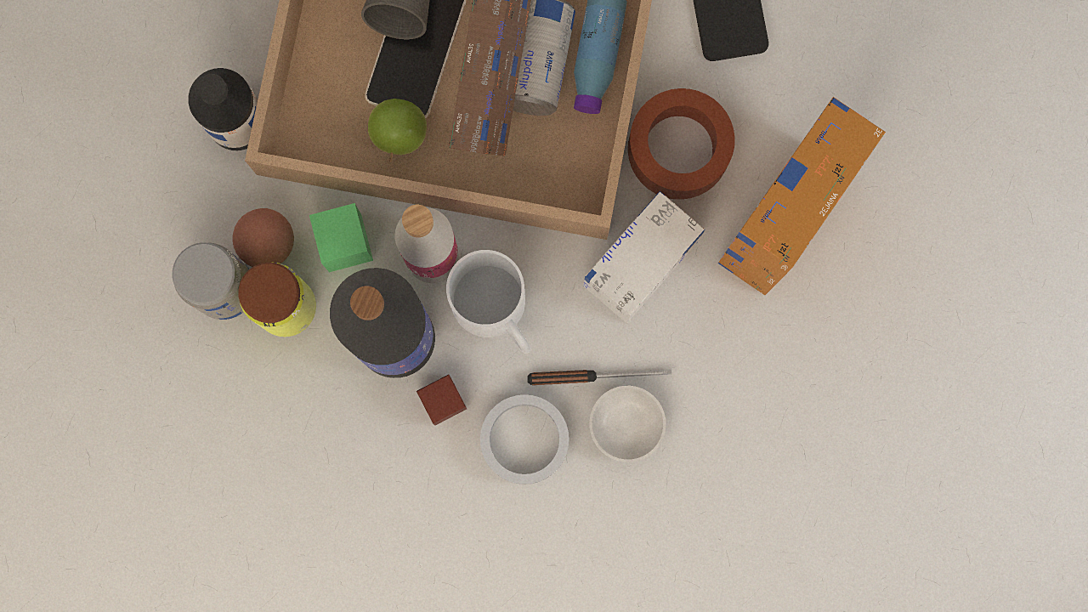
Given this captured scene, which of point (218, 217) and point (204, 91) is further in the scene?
point (218, 217)

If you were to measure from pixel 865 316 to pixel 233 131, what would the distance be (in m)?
0.722

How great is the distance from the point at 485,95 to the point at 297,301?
0.290 meters

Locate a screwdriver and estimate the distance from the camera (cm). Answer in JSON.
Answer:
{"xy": [584, 376], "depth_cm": 182.9}

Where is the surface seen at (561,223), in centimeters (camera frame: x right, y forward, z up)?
(1.9, 181.1, 9.0)

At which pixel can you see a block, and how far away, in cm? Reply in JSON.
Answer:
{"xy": [341, 237], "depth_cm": 179.5}

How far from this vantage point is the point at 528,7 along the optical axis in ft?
5.905

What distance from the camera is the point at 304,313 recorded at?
1.782 m

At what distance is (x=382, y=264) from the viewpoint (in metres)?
1.858

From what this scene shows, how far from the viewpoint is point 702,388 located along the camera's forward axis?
6.039ft

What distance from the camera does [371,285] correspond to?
62.04 inches

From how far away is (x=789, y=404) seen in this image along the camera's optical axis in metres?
1.839

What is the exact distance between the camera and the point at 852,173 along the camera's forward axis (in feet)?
5.450

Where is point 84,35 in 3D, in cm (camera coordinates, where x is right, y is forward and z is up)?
(-52.2, 189.1, 30.7)

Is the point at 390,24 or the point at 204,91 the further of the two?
the point at 390,24

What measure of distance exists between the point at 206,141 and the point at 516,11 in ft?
1.282

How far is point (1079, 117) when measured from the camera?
6.170 ft

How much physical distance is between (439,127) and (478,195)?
0.412ft
